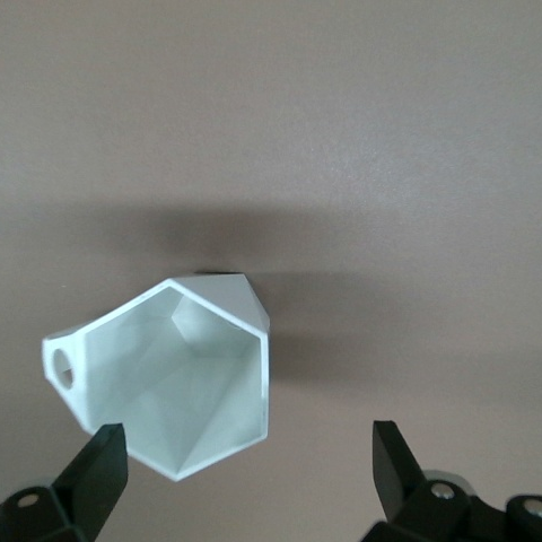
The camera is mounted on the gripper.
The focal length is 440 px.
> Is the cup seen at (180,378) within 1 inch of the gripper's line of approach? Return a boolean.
false
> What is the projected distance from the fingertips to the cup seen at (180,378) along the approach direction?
3.2 inches
